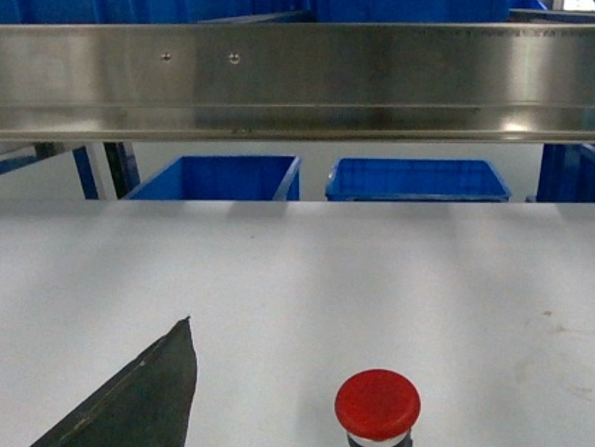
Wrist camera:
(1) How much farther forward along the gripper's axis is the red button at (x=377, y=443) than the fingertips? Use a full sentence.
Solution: In the gripper's forward direction, the gap from the tips to the red button at (x=377, y=443) measures 0.093 m.
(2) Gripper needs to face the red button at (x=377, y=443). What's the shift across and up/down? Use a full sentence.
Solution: The gripper is lined up with the red button at (x=377, y=443) once it moves 0.005 m to the left and 0.140 m down.
